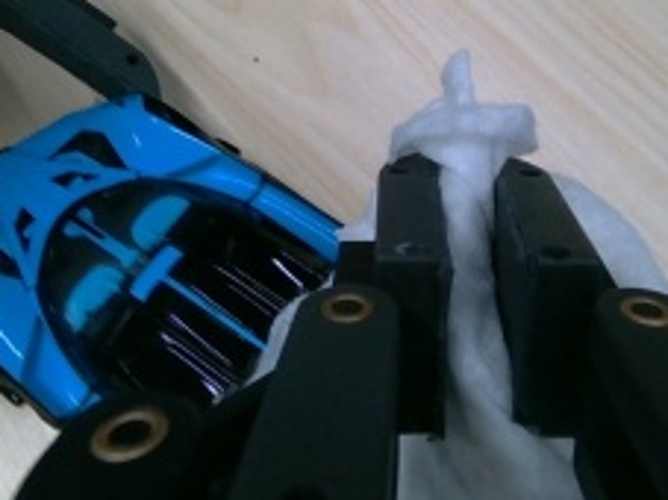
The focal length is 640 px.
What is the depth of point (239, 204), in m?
0.14
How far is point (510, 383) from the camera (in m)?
0.08
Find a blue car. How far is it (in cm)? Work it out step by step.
Pixel: (130, 251)
Edge pixels: (32, 402), (211, 143)
Size in the image = sqrt((211 - 32)^2 + (402 - 143)^2) = 315 px
Actual size ≈ 6.3 cm
Depth = focal length * actual size / size in the image = 640 * 6.3 / 315 = 12.8 cm
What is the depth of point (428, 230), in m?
0.08
